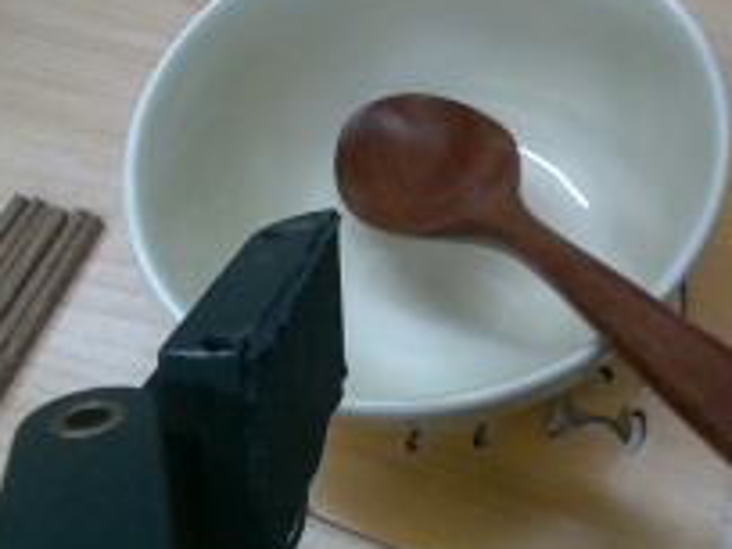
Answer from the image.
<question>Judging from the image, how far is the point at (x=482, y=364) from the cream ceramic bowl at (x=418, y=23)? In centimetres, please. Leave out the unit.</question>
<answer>8.9</answer>
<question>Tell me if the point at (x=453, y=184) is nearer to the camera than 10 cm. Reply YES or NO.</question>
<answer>NO</answer>
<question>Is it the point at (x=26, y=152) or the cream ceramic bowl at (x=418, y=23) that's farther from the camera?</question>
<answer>point at (x=26, y=152)</answer>
